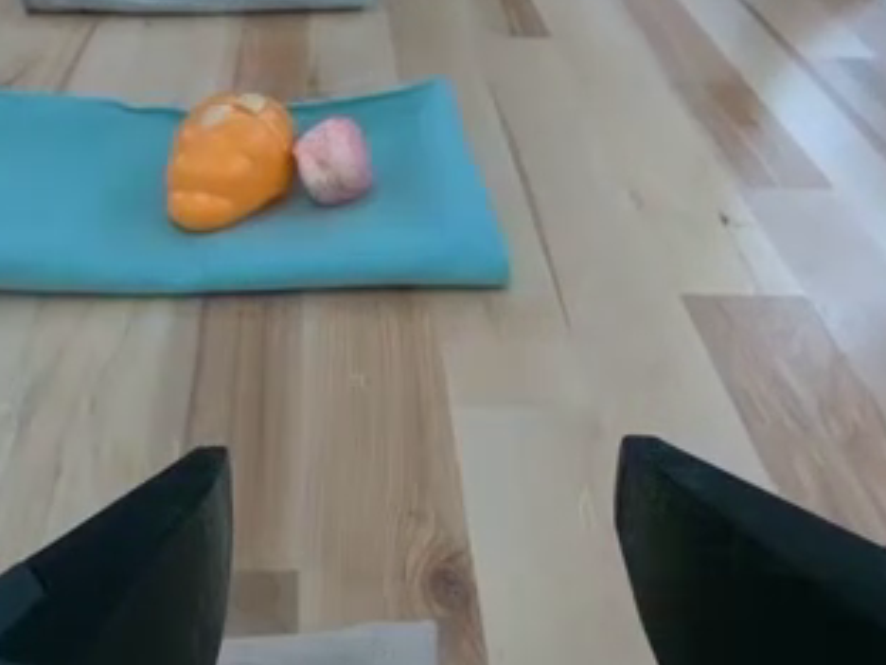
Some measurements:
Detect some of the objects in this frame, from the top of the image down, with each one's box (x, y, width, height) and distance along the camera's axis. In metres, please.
orange toy: [168, 94, 127, 139]; 0.323 m
pink toy: [295, 117, 77, 88]; 0.331 m

